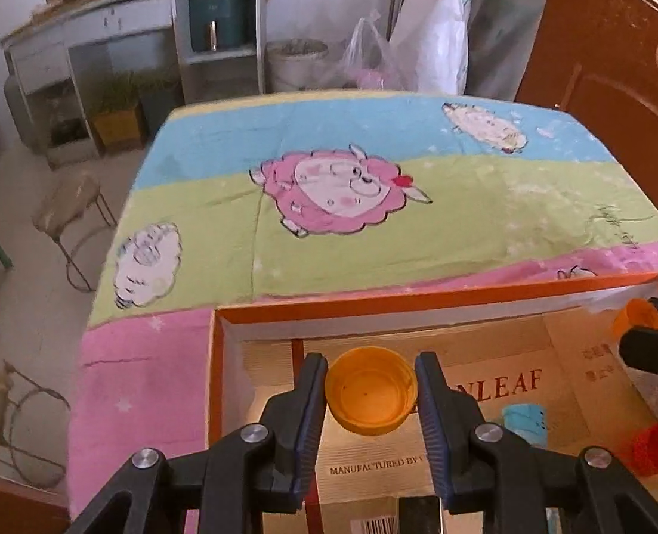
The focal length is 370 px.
Along the camera's viewing axis, the surface at (302, 217) is 25.6 centimetres out.
When the orange cap at (370, 391) and the pale blue cap at (525, 418) are compared by camera distance, the farther is the pale blue cap.
The red ribbed cap at (652, 450) has a depth from the camera of 12.4 centimetres.
The extra depth of the counter at (376, 222) over the shallow orange-walled box at (526, 290) is 7.3 centimetres.
Of the surface at (630, 311) and the stool at (73, 204), the one farther from the camera is the stool at (73, 204).
The camera sees the surface at (577, 461) at a depth of 6.1 centimetres.
Out of the surface at (438, 279) and the surface at (533, 387), closest to the camera is the surface at (533, 387).
